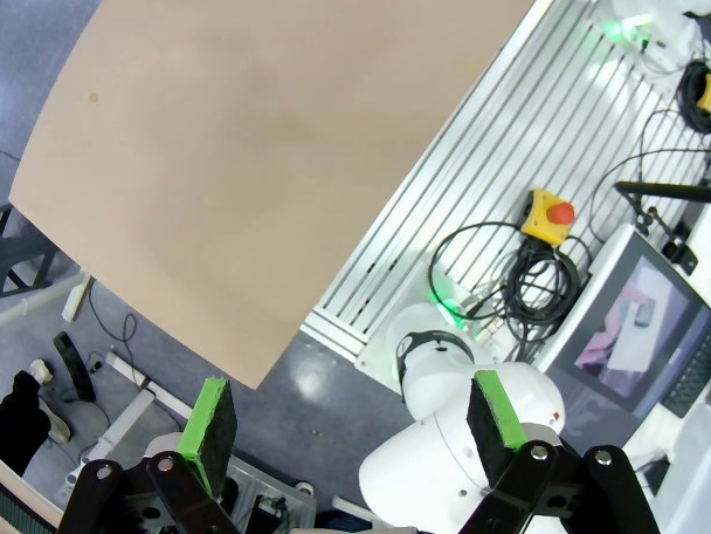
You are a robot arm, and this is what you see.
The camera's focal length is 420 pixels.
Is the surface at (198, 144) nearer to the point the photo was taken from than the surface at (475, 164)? Yes.
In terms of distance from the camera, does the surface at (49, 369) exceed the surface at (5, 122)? Yes.
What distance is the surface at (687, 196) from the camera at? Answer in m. 0.471
